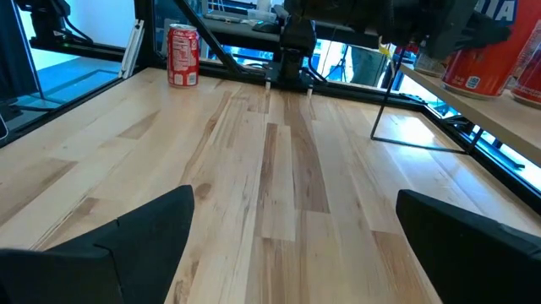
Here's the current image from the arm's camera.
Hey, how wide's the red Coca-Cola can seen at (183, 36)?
6.3 cm
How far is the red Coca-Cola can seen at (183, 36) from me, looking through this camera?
54.6 cm
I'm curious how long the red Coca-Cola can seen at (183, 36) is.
12.3 cm
